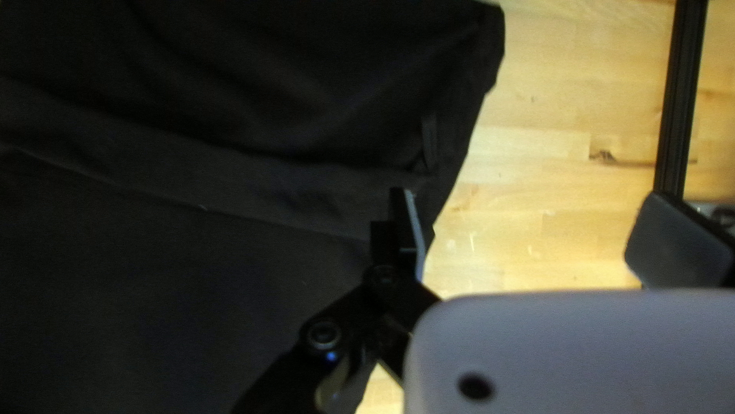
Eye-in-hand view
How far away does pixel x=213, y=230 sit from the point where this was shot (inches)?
About 9.2 inches from the camera.
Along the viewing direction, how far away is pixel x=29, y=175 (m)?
The depth is 0.210 meters.
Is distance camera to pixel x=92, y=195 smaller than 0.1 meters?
no
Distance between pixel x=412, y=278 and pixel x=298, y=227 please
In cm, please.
They're about 15.6 centimeters apart.
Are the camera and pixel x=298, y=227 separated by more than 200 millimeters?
yes
